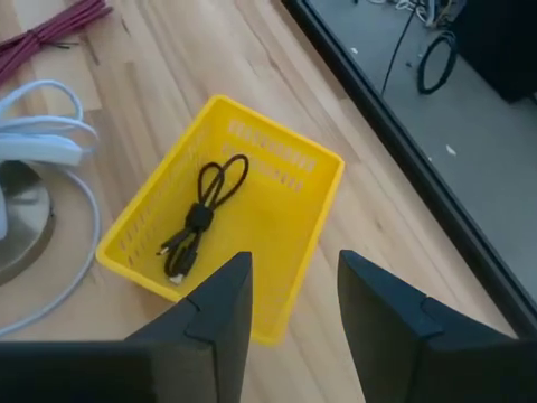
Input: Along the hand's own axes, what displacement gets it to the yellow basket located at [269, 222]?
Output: 0.007 m left, 0.063 m down and 0.178 m forward
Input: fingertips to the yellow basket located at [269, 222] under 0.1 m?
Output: nope
